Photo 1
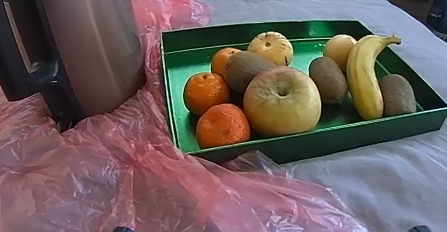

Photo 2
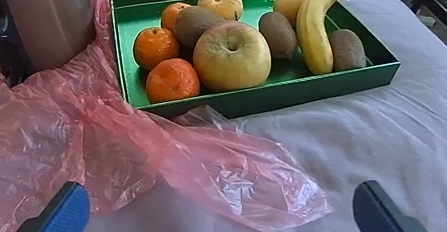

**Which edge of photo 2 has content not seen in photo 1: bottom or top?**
bottom

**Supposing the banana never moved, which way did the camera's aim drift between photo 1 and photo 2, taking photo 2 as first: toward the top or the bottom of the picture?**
the top

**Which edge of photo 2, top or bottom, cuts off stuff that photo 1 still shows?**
top

